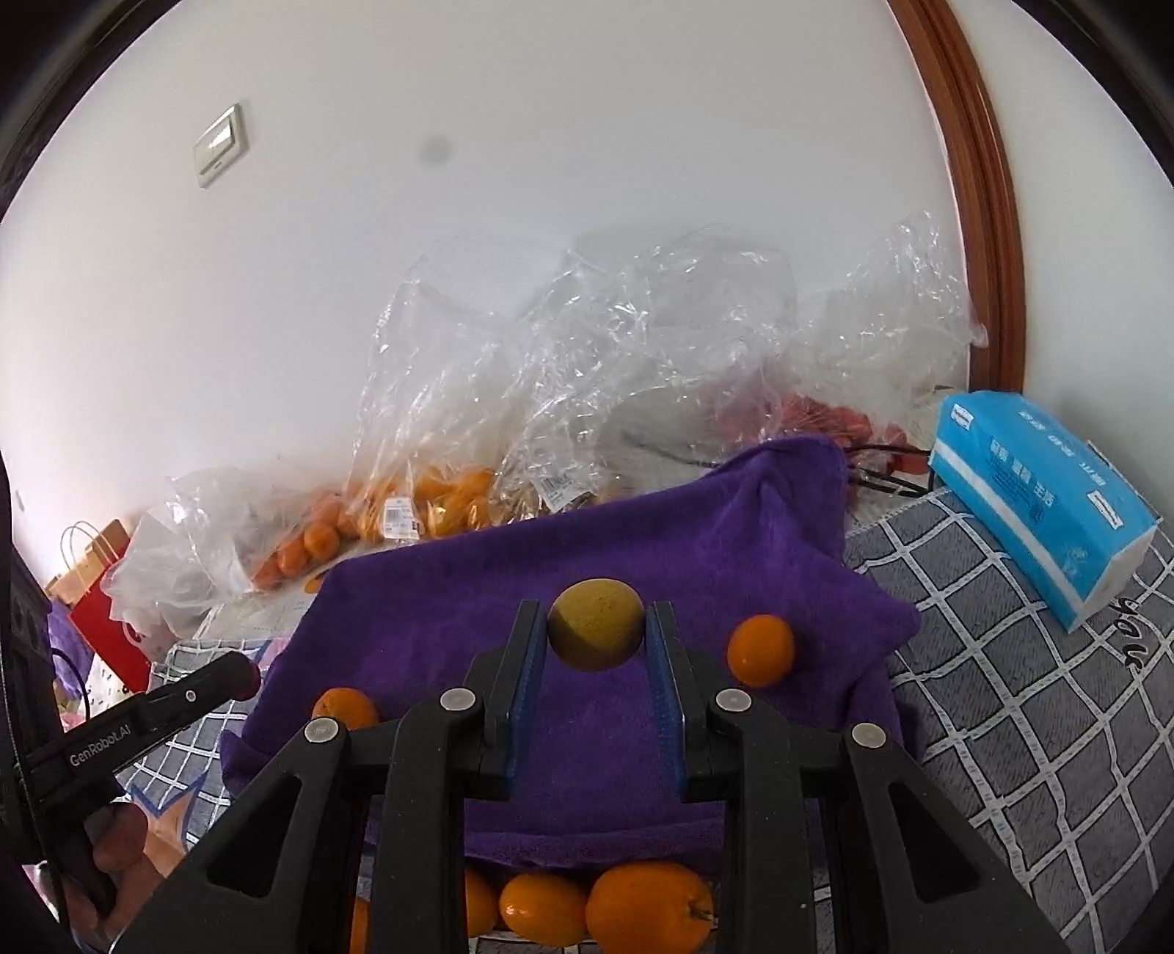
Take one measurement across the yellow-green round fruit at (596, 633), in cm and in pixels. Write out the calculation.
Physical size ≈ 2.6 cm
Edges: (596, 578), (596, 671)
Size in the image = 671 - 578 = 93 px
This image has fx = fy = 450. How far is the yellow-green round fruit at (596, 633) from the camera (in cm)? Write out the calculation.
Distance = focal length · physical size / size in the image = 450 · 2.6 / 93 = 12.6 cm
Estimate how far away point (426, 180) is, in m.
0.321
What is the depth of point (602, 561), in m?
0.287
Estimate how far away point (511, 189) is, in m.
0.330
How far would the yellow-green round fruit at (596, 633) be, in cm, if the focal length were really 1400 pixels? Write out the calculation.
Distance = focal length · physical size / size in the image = 1400 · 2.6 / 93 = 39.1 cm
